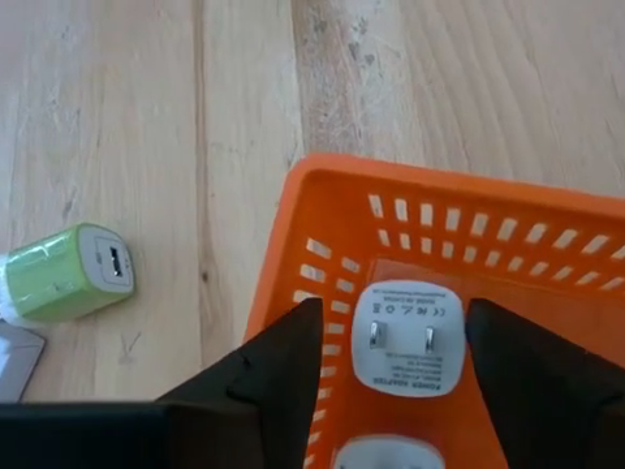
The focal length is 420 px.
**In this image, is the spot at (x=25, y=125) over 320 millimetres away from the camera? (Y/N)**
N

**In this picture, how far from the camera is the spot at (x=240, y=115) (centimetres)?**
17.9 centimetres

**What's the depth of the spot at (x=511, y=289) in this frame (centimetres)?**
13.3 centimetres

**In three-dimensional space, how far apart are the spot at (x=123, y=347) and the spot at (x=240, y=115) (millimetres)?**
102 millimetres

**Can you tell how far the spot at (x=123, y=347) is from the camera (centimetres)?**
16.8 centimetres

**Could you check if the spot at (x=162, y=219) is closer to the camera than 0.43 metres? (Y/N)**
Y

